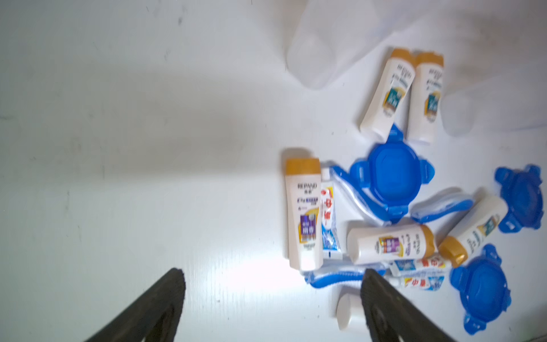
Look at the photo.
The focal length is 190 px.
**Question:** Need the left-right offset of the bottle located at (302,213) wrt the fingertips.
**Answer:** right 1.4 inches

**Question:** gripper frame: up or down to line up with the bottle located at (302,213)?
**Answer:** down

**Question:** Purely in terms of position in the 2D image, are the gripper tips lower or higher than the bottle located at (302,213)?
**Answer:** lower

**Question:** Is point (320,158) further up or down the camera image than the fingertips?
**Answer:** up

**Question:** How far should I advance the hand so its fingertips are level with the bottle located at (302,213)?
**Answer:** 4.4 inches

